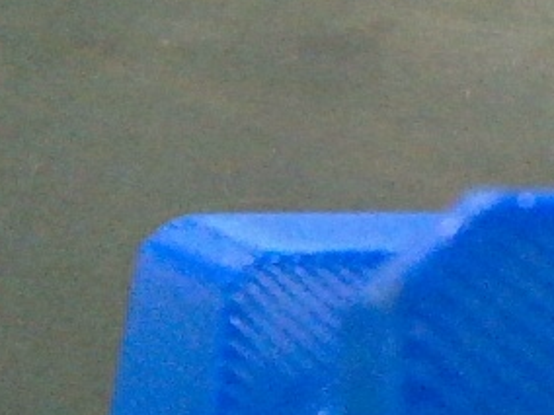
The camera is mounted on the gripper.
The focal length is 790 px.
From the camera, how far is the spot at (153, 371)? 3.3 in
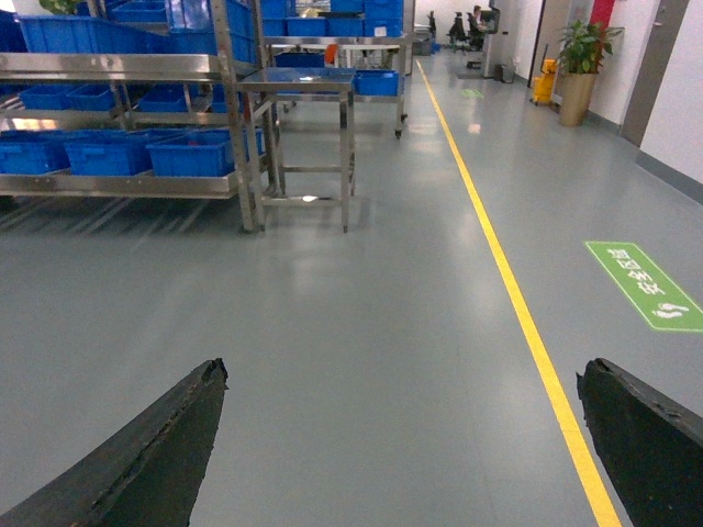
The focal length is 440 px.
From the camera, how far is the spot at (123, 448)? 2.7 in
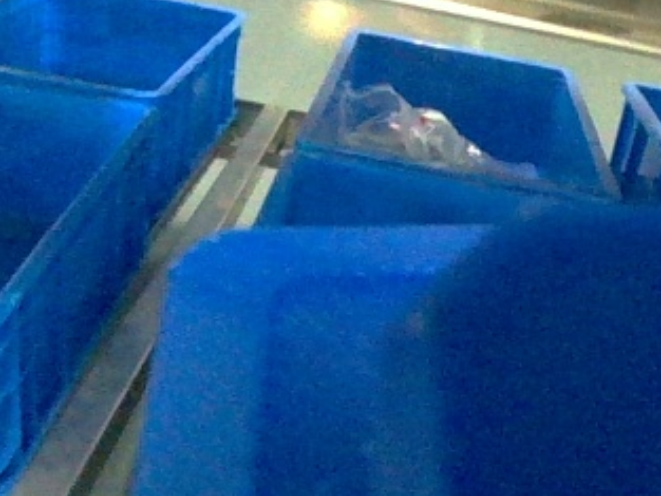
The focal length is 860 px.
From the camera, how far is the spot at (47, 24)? 51.3 in
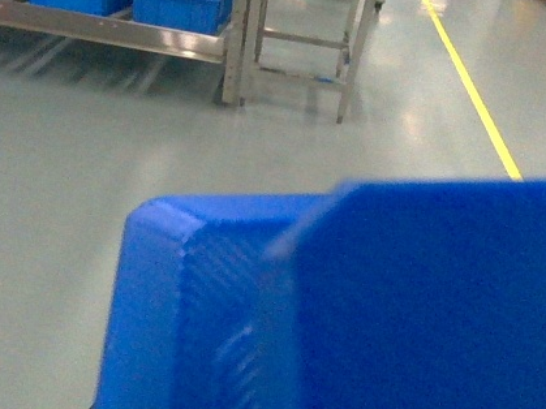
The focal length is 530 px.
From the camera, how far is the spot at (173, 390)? 2.9 in
